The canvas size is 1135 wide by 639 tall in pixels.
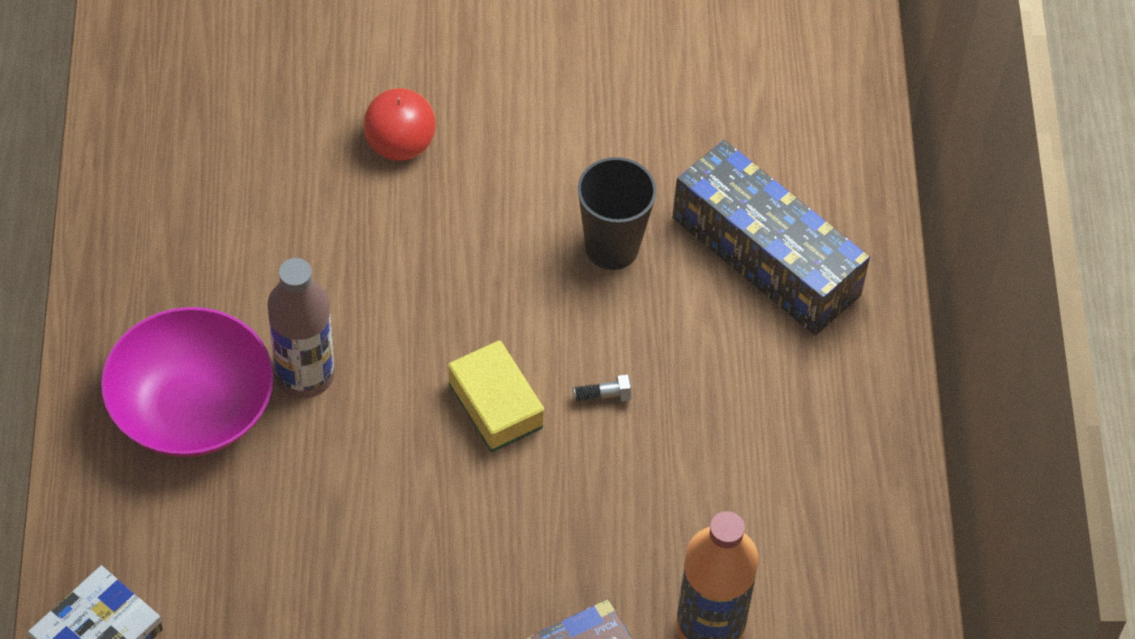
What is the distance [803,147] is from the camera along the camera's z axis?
2.890m

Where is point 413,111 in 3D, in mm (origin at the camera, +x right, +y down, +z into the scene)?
(-157, -211, 2816)

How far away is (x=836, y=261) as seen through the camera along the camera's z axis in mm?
2728

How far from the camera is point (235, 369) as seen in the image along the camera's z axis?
2712mm

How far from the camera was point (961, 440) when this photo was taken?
2.728 m

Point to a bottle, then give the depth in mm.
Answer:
(301,332), 2606 mm

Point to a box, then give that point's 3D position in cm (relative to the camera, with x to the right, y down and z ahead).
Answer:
[769,237], at (20.0, -8.1, 274.1)

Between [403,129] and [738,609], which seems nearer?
[738,609]

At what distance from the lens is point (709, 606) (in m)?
2.492

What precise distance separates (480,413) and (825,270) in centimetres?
36.9

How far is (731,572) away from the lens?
245.2 cm

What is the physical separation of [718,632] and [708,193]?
473 mm

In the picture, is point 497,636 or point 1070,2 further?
point 1070,2

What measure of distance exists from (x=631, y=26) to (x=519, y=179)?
0.235 metres

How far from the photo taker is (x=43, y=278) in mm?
3524

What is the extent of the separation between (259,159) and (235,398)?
0.949ft

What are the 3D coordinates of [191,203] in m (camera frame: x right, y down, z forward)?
(-0.383, -0.119, 2.828)

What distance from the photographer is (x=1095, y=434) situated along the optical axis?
7.276 feet

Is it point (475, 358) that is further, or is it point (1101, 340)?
point (1101, 340)
